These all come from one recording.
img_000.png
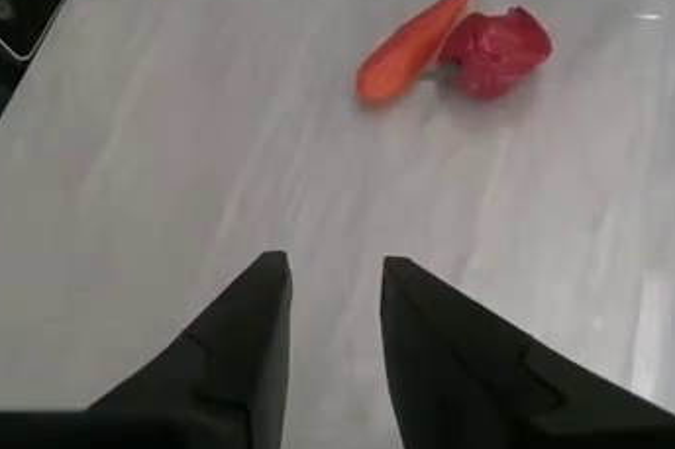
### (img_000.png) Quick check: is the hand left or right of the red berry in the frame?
left

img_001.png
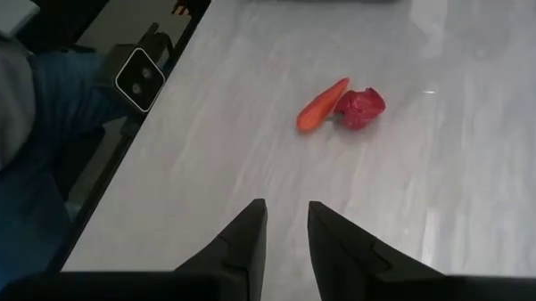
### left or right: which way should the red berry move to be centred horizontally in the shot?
left

